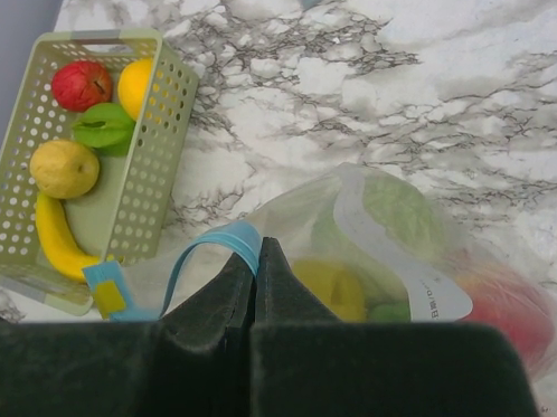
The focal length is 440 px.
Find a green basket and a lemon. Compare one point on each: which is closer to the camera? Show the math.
Green basket: pixel (115, 221), depth ≈ 42.1 cm
Lemon: pixel (135, 76), depth ≈ 47.6 cm
Compare the depths: 42.1 < 47.6
Closer to the camera: green basket
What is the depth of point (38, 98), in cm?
54.2
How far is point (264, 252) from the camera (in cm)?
13.1
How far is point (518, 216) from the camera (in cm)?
35.1
